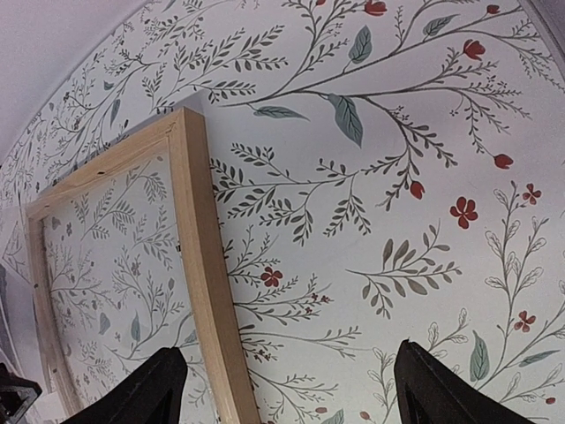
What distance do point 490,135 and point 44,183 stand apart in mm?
514

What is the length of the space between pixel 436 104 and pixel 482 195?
0.198 ft

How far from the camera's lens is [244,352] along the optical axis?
202 mm

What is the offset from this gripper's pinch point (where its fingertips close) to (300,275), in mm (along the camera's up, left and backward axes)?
(12, -9, -95)

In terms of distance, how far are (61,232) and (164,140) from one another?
0.24 meters

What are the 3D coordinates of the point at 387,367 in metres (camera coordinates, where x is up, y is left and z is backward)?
(-0.097, -0.065, -0.163)

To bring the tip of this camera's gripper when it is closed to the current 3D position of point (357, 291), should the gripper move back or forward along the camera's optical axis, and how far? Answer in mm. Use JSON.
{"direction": "forward", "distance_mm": 80}

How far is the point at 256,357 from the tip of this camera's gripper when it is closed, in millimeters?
119

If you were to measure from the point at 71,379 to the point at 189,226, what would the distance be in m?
0.36

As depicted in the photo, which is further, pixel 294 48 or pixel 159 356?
pixel 294 48

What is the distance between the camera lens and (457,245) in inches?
5.97

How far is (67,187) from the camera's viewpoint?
26.6 cm

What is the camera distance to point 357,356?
171mm

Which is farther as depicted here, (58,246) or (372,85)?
(58,246)

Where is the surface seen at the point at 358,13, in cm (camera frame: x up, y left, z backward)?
(13.9, -5.3, -17.7)

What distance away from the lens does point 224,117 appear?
0.707ft

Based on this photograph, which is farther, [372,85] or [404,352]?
[372,85]

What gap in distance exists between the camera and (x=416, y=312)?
0.522 ft

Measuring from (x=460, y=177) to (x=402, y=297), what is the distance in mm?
77

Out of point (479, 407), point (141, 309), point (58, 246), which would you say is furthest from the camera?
point (58, 246)

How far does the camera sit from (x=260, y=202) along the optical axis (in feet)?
0.66

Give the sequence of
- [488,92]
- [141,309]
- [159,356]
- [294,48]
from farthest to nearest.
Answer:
[141,309] > [294,48] > [488,92] > [159,356]

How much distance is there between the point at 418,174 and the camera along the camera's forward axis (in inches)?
6.39

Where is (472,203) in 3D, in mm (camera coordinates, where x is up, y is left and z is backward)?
(4, -108, -149)

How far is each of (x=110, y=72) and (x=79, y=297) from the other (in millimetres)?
267

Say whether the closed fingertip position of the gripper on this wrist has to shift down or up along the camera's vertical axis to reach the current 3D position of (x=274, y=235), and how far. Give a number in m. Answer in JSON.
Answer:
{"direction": "up", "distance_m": 0.036}

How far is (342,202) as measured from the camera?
179mm
